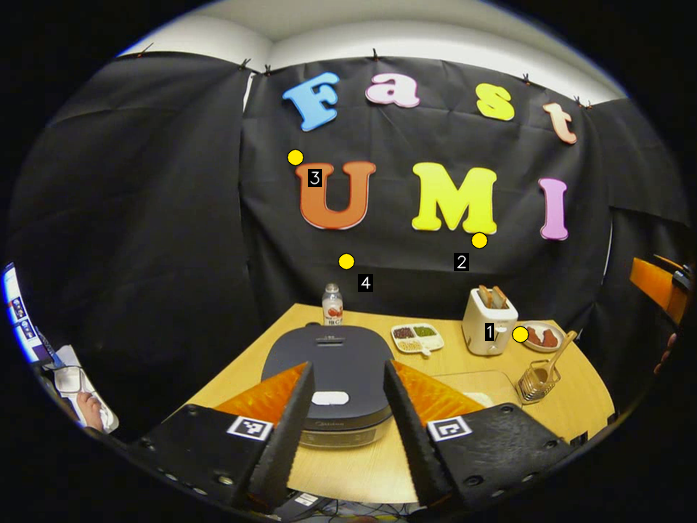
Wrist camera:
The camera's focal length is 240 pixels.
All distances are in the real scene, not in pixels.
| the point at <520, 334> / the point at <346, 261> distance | 69.6 cm |
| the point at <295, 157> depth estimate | 85.4 cm |
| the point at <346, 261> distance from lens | 88.8 cm |
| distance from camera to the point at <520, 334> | 55.6 cm |
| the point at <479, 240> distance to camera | 76.5 cm |
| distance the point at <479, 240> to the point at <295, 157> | 82.0 cm |
